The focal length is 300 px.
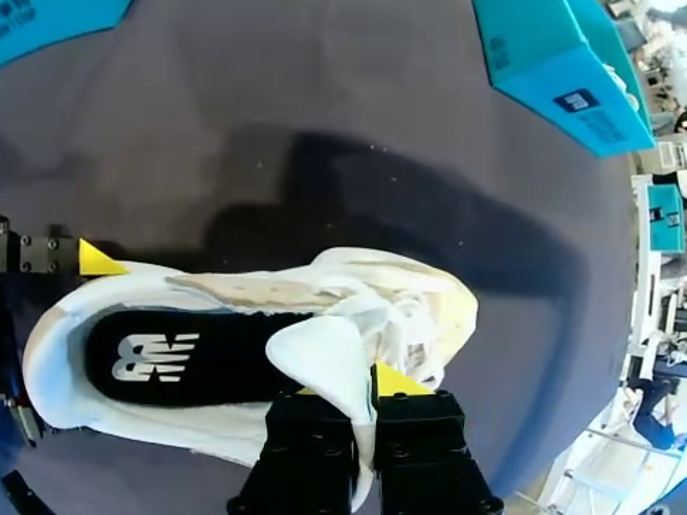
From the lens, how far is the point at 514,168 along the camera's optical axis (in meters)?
0.300

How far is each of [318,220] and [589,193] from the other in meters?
0.488

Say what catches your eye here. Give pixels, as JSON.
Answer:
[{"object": "tongue", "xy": [320, 352]}]

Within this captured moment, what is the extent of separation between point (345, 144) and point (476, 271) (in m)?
0.175

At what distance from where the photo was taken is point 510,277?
0.298 metres

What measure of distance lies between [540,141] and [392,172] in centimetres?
25.8

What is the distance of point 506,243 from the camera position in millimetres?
294

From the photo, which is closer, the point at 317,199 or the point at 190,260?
the point at 190,260

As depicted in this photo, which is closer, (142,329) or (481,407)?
(142,329)

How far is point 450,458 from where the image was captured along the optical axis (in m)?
0.063

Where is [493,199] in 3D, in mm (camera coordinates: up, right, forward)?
(62, 158, 285)

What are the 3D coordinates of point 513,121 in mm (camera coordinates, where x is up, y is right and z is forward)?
(171, 208, 301)

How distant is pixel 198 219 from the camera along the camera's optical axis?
0.188 metres

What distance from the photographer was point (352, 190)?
0.749 ft

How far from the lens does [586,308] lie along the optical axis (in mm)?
389

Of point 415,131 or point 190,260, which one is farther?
point 415,131

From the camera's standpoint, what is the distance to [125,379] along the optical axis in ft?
0.426

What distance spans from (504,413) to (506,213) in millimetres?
257
